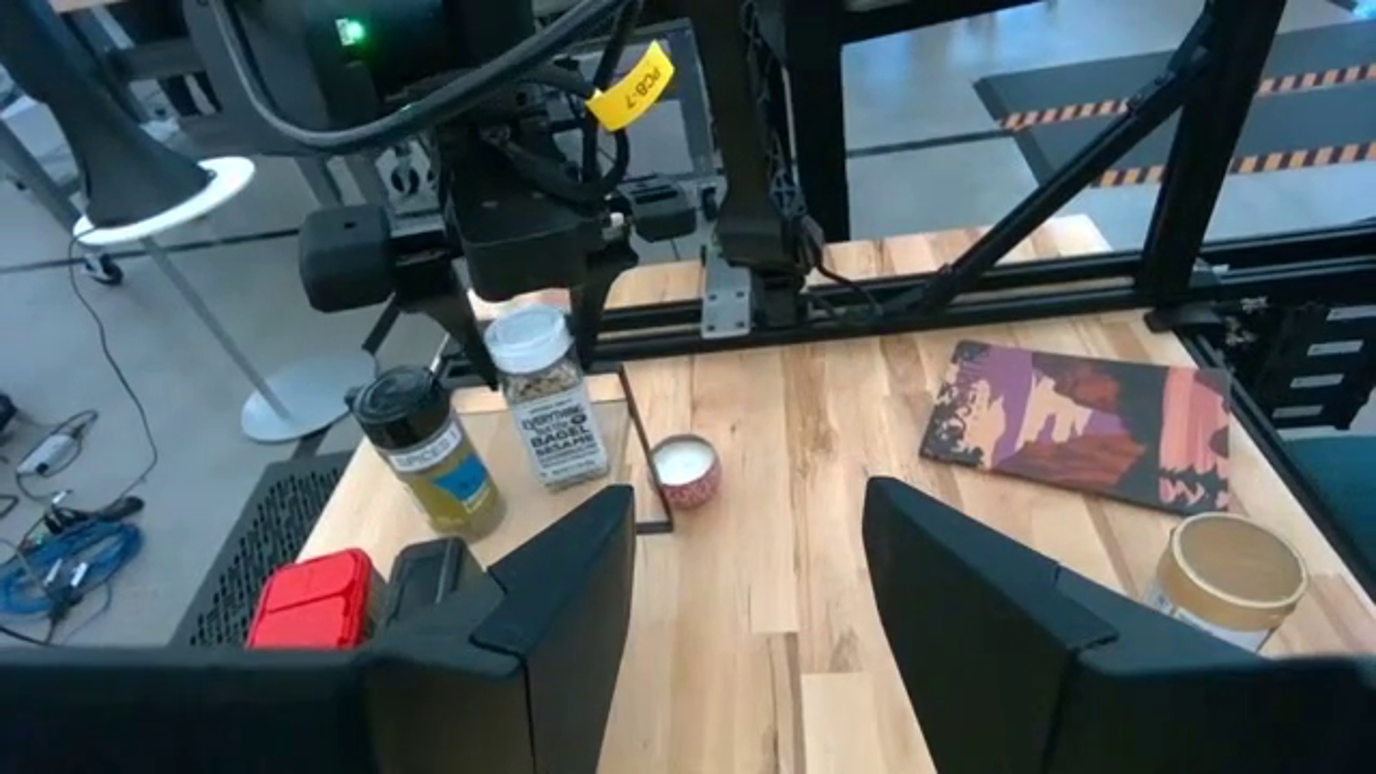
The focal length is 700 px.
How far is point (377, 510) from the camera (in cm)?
44.9
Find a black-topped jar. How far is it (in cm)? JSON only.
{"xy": [403, 411], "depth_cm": 34.7}
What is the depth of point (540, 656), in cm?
6.1
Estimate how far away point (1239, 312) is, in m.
0.697
